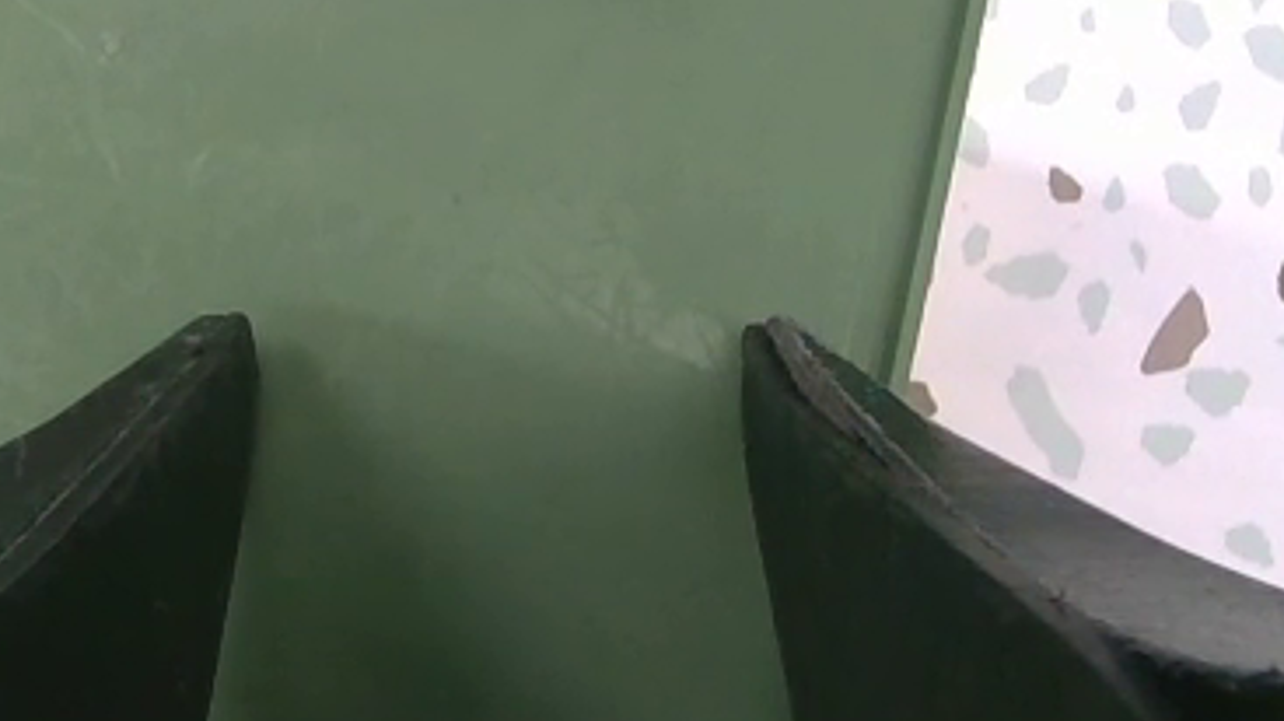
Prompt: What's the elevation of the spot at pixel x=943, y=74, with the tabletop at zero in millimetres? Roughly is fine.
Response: It's 221 mm up.

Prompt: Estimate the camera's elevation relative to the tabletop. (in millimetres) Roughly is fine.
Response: The camera is at 372 mm.

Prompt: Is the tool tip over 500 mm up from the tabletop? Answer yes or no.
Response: no

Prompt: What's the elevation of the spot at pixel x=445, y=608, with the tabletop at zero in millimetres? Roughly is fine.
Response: It's 218 mm up.

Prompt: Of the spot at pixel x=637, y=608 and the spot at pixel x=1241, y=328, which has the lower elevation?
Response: The spot at pixel x=1241, y=328 is lower.

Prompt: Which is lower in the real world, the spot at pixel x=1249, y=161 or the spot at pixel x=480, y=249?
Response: The spot at pixel x=1249, y=161 is lower.

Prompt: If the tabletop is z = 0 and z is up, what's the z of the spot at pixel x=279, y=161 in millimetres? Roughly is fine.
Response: Its height is 218 mm.

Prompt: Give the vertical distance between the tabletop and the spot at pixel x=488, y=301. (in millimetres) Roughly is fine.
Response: Its height is 219 mm.

